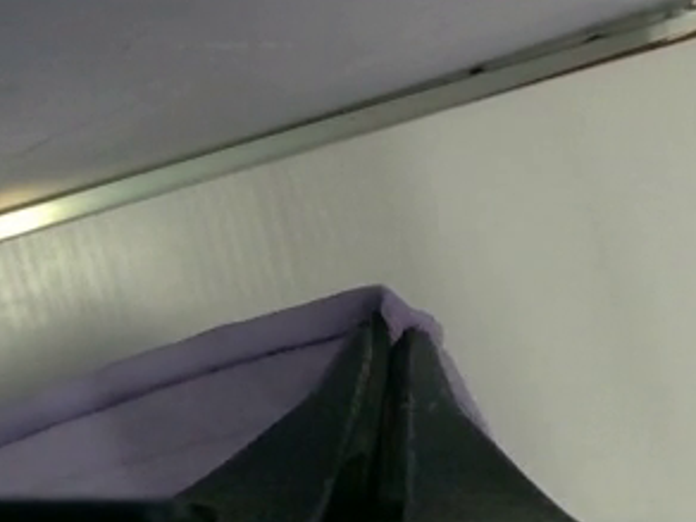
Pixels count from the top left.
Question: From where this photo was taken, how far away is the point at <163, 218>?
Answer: Depth: 35.1 cm.

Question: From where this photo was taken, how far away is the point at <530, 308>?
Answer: Depth: 41.1 cm.

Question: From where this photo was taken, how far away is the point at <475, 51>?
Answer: Depth: 35.3 cm.

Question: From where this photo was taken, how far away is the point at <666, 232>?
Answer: Depth: 44.3 cm.

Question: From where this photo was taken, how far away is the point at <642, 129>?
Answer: Depth: 44.0 cm.

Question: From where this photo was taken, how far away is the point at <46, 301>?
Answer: Depth: 33.4 cm.

